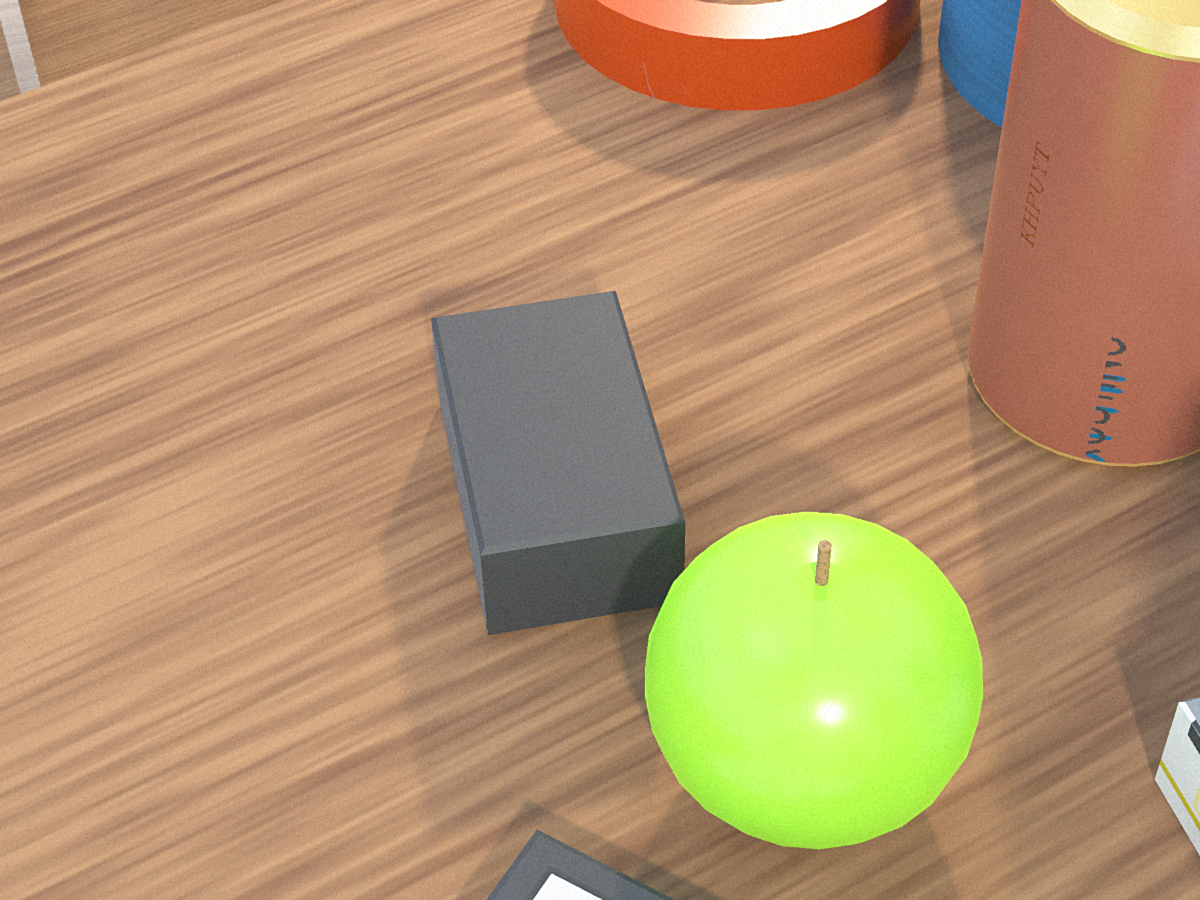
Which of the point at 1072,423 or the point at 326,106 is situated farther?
the point at 326,106

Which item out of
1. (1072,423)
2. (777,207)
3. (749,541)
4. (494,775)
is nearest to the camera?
(749,541)

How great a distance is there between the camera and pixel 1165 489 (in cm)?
47.9

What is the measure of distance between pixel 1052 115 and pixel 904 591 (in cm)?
10.7

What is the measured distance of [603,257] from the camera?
0.54 metres

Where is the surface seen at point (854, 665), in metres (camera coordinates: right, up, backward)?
(0.046, -0.039, -0.377)

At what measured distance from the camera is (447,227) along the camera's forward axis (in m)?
0.55

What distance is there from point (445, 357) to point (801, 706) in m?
0.14

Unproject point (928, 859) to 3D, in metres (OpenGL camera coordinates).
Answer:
(0.065, -0.081, -0.414)

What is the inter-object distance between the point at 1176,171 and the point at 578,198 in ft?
0.60

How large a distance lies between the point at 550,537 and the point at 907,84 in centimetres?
21.3

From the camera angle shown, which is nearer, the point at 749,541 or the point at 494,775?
the point at 749,541

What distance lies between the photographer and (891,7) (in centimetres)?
57.3

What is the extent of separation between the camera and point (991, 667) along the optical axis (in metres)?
0.45

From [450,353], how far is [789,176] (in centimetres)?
13.0

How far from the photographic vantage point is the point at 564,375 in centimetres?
46.6

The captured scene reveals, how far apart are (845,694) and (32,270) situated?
0.27m

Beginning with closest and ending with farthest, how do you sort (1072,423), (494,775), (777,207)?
(494,775) < (1072,423) < (777,207)

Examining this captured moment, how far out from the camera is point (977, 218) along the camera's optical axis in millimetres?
544

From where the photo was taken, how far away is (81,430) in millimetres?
498

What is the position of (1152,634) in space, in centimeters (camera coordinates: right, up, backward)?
(11.9, -4.0, -45.1)

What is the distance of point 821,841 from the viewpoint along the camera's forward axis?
392 millimetres

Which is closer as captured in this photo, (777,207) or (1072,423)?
(1072,423)
